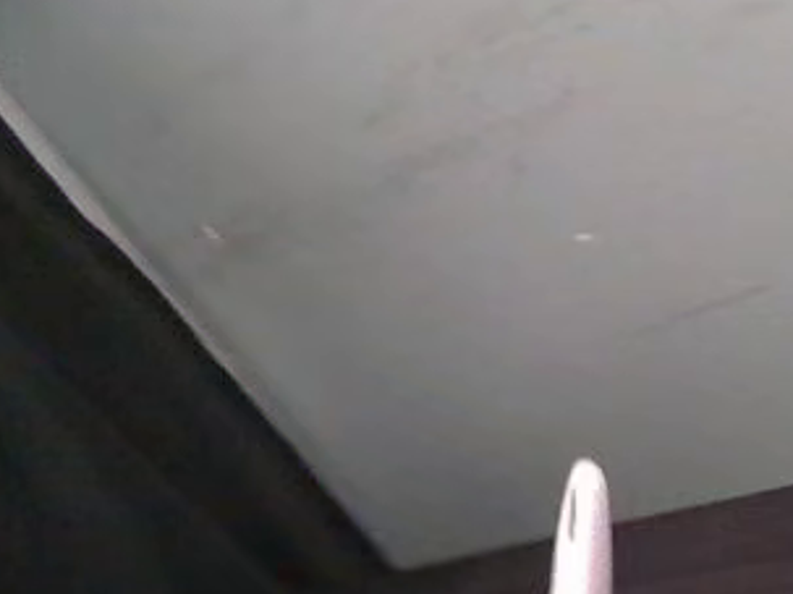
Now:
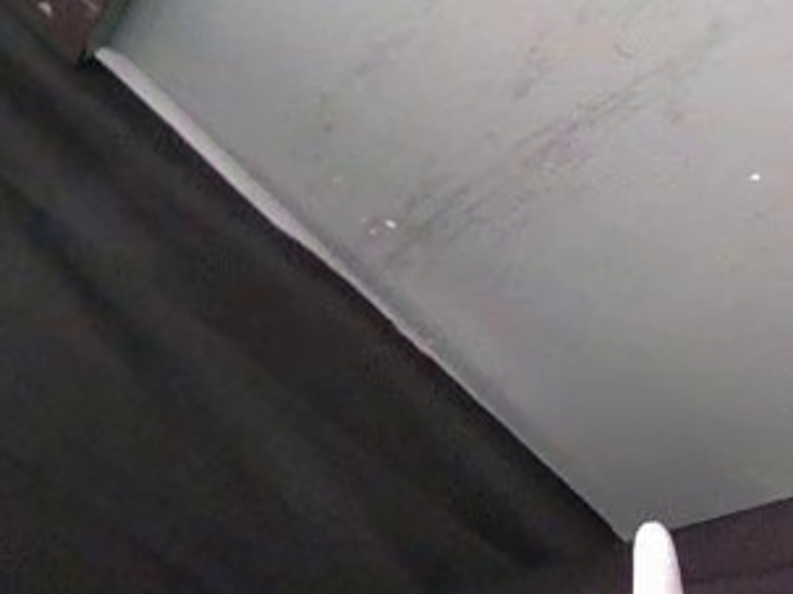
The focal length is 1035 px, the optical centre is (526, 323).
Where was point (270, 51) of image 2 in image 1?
[114, 39]
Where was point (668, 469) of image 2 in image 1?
[458, 503]
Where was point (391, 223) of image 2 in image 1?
[212, 232]
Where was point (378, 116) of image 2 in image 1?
[217, 123]
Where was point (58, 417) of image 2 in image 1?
out of view
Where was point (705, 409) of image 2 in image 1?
[500, 455]
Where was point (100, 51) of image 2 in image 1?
out of view
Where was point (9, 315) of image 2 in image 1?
out of view
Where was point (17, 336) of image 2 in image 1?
out of view
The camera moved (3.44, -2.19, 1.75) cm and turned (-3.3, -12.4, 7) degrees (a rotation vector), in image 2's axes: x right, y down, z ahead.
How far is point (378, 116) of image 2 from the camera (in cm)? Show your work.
Same point in image 1: (217, 123)
Lens distortion: small
Corrected for the turn = (217, 123) rotated by (3.3, 12.4, -7) degrees = (422, 95)
Parallax in x = 422 - 378 = 44 px
Pixels from centre = 422 - 526 = -104 px
Depth = (focal length × move right - pixels from centre × move ahead) / parallax = (1035 × 3.44 - (-104) × 1.75) / 44 = (3560.4 - (-182)) / 44 = 3742.4 / 44 = 85.1 cm
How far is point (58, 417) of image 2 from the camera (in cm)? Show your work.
Same point in image 1: out of view, so can't triangulate
Depth ≈ 88.5 cm
